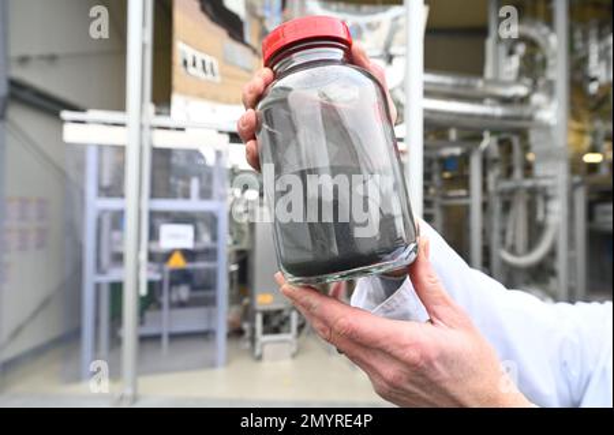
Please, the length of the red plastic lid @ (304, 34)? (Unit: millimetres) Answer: 57 mm
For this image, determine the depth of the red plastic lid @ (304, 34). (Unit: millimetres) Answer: 271 mm
